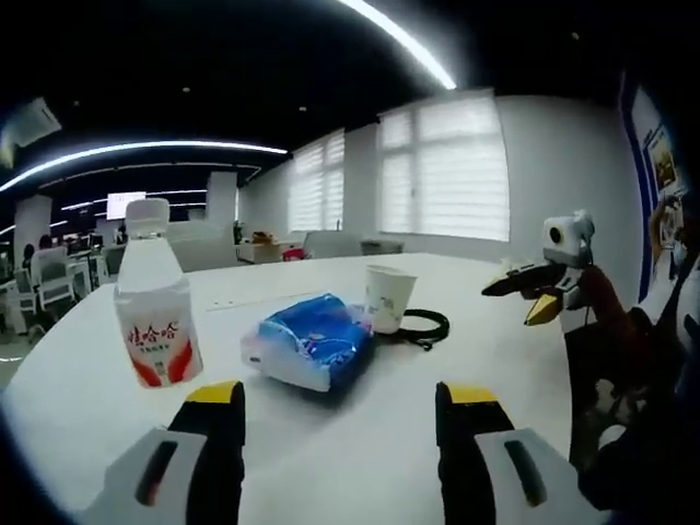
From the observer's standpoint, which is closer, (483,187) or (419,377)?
(419,377)

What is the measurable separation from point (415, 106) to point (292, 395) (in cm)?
325.4

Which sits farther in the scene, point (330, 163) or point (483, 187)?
point (330, 163)

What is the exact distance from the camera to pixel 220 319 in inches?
14.74

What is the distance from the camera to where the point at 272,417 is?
16.9 centimetres

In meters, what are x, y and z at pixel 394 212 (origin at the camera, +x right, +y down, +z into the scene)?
(0.601, -0.819, 2.818)

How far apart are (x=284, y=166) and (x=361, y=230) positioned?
2.655 meters

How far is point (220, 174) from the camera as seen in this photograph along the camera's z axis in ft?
15.000

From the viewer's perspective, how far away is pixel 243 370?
236mm

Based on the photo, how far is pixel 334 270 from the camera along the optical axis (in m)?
0.895

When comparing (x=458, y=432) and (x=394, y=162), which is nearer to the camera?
(x=458, y=432)

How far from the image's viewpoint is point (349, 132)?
3.121 m

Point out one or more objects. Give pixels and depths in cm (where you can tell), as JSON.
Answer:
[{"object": "blue tissue pack", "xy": [312, 341], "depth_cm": 21.3}, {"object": "black coiled cable", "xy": [427, 325]}, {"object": "upright water bottle", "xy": [153, 306]}, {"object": "white paper cup", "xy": [389, 298], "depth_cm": 29.5}, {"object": "white tabletop", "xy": [383, 438], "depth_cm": 15.3}]

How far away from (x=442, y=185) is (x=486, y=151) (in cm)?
66.9

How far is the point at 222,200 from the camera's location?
471.0cm

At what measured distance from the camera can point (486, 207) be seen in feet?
6.556

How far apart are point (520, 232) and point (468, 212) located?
0.604 m

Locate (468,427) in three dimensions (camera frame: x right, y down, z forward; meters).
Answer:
(0.043, 0.053, 0.062)
